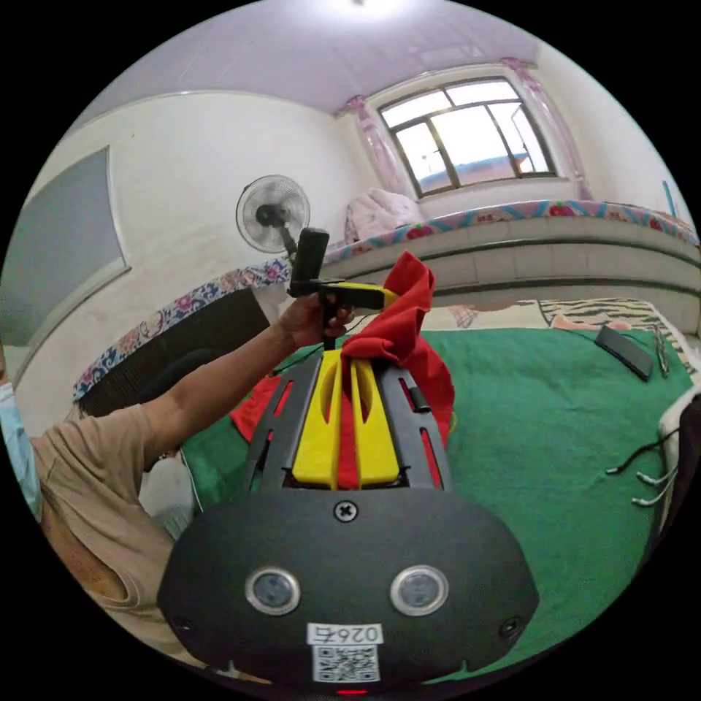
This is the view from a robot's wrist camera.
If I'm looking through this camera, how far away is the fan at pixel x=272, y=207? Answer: Approximately 1.02 meters
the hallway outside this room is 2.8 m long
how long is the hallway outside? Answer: the hallway outside is 2.8 m long.
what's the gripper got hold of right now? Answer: a piece of red fabric
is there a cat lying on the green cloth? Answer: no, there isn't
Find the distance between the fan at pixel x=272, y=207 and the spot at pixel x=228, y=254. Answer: Approximately 0.63 meters
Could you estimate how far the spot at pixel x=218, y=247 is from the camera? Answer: Approximately 1.31 meters
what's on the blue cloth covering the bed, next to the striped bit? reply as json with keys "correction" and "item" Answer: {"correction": "the cloth is green, not blue", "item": "a dark, flat rectangular object"}
